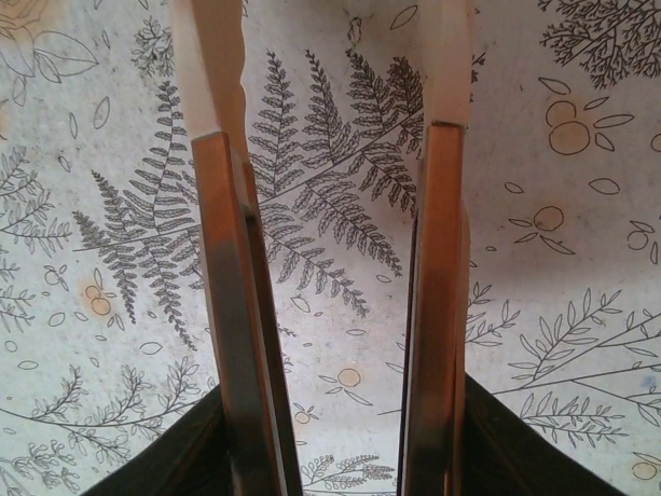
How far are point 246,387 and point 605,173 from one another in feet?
0.38

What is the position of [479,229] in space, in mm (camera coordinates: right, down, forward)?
(47, -6, 133)

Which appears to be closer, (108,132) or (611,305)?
(611,305)

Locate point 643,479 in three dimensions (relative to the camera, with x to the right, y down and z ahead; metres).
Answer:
(0.109, 0.080, 0.143)

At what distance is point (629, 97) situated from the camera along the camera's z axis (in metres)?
0.12

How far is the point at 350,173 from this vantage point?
0.449ft

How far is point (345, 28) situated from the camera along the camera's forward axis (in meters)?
0.13

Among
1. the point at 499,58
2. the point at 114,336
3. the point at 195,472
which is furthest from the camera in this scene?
the point at 114,336

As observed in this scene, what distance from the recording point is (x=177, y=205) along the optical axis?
0.503 ft

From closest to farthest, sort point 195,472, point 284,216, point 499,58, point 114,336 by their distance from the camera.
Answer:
point 195,472 → point 499,58 → point 284,216 → point 114,336

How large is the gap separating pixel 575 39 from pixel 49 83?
0.568 feet

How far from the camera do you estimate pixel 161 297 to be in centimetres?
16.5

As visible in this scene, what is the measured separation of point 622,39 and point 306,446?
173 millimetres

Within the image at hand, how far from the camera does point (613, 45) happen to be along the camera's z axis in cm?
11.3

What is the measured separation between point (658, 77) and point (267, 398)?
130 millimetres

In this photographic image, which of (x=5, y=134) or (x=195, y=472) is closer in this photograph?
(x=195, y=472)

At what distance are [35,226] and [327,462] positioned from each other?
15.1 cm

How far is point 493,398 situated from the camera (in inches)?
2.89

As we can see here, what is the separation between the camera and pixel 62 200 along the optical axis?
16.3cm

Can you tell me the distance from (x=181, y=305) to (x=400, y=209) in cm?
9.2

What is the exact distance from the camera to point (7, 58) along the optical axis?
0.500 feet

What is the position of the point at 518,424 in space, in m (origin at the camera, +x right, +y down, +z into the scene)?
(0.029, 0.028, 0.065)

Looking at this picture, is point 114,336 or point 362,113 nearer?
point 362,113
